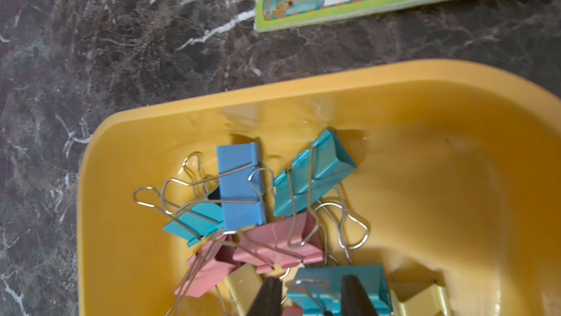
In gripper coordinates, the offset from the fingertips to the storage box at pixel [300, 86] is 0.3cm left, 6.4cm up and 3.0cm forward.
